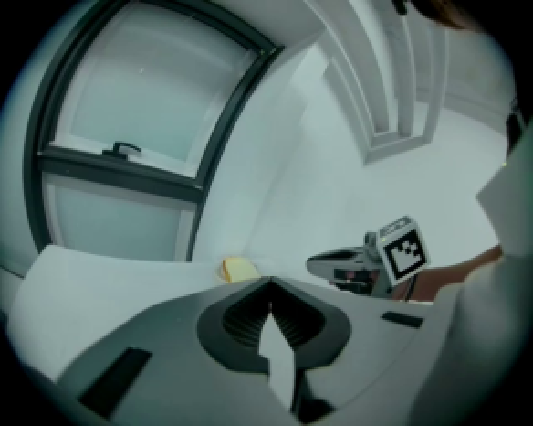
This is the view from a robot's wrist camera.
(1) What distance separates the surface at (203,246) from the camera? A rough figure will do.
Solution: Roughly 48cm
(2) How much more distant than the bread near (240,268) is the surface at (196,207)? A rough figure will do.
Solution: Roughly 21cm
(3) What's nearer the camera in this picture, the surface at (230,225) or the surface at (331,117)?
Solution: The surface at (230,225)
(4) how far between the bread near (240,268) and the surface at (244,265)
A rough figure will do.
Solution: Roughly 2cm
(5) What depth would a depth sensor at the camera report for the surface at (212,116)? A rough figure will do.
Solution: Roughly 45cm
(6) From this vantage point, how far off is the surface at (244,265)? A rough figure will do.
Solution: Roughly 39cm
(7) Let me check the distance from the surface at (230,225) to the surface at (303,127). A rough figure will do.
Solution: Roughly 43cm
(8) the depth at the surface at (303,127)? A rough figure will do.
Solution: Roughly 40cm
